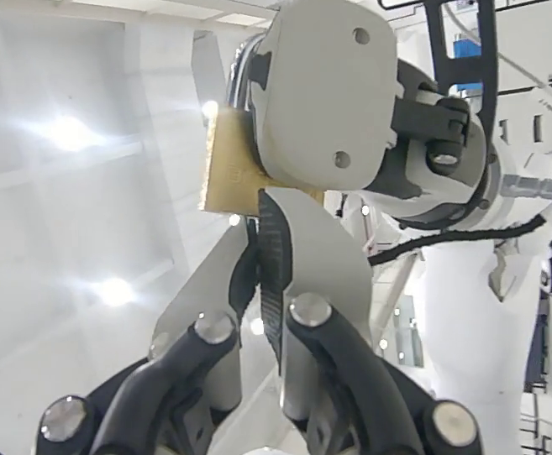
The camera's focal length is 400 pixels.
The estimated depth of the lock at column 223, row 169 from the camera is 13.5 cm.
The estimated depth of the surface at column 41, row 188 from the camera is 316.5 cm.
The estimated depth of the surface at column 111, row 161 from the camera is 372.6 cm.
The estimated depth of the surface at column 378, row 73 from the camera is 13.7 cm.
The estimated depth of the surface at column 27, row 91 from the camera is 307.6 cm.
